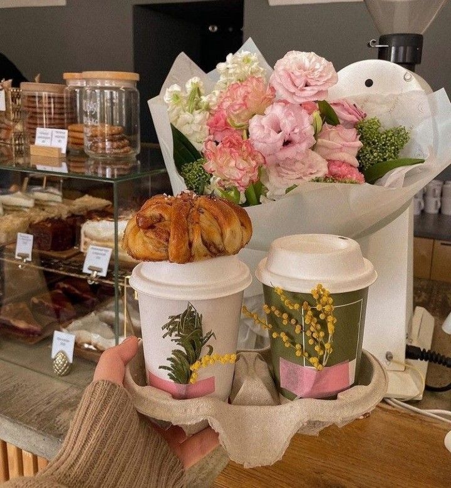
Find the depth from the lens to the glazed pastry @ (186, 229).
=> 22.6 inches
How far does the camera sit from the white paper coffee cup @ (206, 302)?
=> 23.3 inches
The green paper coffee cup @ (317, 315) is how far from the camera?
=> 23.6 inches
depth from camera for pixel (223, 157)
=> 25.9 inches
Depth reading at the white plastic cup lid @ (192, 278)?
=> 23.1 inches
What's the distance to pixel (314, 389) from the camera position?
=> 24.3 inches
